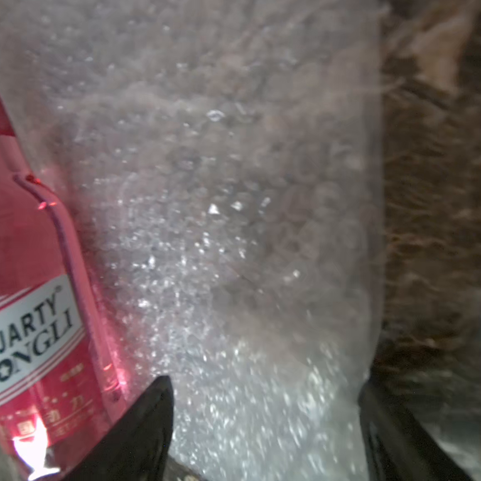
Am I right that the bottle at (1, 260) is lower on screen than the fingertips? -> no
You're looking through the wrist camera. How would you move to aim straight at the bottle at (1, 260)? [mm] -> 106mm left / 28mm up
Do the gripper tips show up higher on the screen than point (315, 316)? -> no
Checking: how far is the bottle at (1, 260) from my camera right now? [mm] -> approximately 112mm
